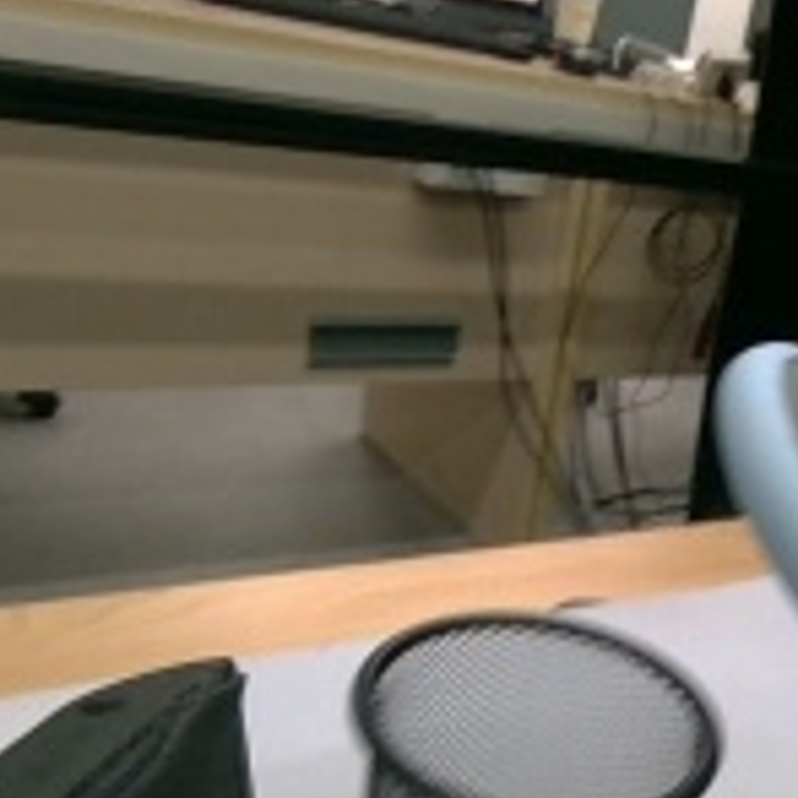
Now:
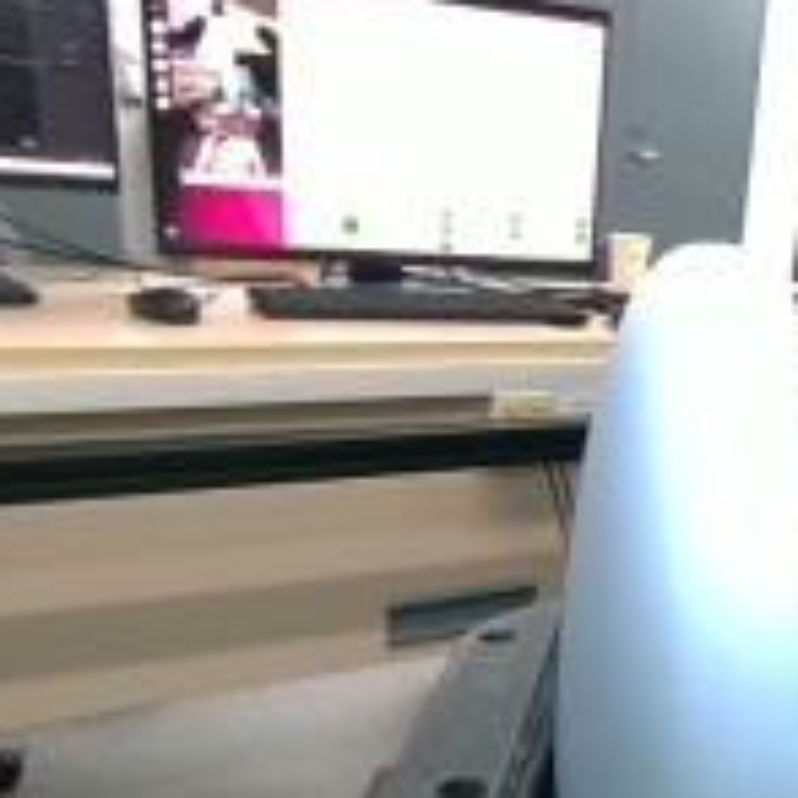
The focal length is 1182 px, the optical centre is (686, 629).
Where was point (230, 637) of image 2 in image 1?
[148, 331]
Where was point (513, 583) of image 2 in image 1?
[435, 319]
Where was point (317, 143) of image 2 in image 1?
out of view
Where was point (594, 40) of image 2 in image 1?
out of view
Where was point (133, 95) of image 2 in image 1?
out of view
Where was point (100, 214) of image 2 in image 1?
out of view
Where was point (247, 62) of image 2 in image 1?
out of view
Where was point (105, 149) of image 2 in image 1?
out of view
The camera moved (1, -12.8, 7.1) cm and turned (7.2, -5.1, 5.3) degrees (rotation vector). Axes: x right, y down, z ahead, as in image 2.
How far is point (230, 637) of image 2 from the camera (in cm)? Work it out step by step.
Same point in image 1: (148, 331)
Lens distortion: small
With the camera's turn undone = (148, 331) rotated by (-7.2, 5.1, -5.3) degrees = (263, 535)
Disparity in y = 535 - 637 = -102 px
Pixels from centre = 535 - 629 = -94 px
Depth = (focal length * move down - pixels from centre * move ahead) / disparity = (1182 * (-12.8) - (-94) * 7.1) / (-102) = (-15129.6 - (-667.4)) / (-102) = -14462.2 / (-102) = 141.8 cm
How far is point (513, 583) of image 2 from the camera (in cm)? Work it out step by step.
Same point in image 1: (435, 319)
Lens distortion: small
With the camera's turn undone = (435, 319) rotated by (-7.2, 5.1, -5.3) degrees = (528, 495)
Disparity in y = 495 - 583 = -88 px
Pixels from centre = 495 - 629 = -134 px
Depth = (focal length * move down - pixels from centre * move ahead) / disparity = (1182 * (-12.8) - (-134) * 7.1) / (-88) = (-15129.6 - (-951.4)) / (-88) = -14178.2 / (-88) = 161.1 cm
